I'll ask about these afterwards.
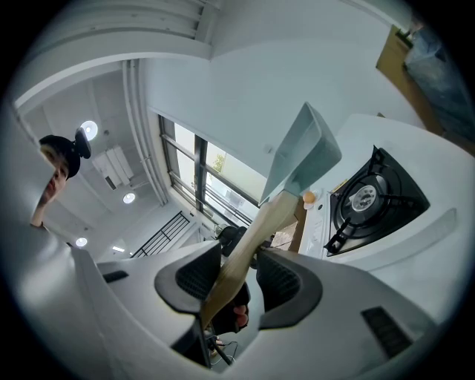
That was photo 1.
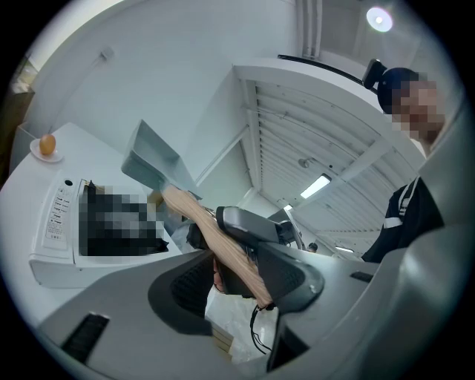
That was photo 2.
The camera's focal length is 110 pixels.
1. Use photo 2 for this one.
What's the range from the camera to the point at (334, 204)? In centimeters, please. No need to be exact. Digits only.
241
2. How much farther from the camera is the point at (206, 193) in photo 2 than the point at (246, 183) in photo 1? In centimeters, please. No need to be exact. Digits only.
38
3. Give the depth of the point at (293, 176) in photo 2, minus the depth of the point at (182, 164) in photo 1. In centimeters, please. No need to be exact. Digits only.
-55
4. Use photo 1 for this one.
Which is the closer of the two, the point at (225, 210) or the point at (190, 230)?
point at (225, 210)
